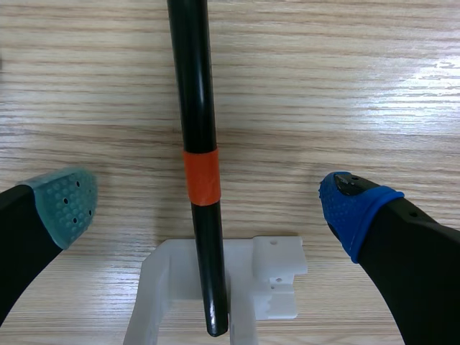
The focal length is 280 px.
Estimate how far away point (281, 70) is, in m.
0.113
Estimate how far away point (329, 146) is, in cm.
13.3
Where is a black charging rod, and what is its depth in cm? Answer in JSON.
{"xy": [195, 94], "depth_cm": 9.1}
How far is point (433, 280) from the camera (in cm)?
6.4
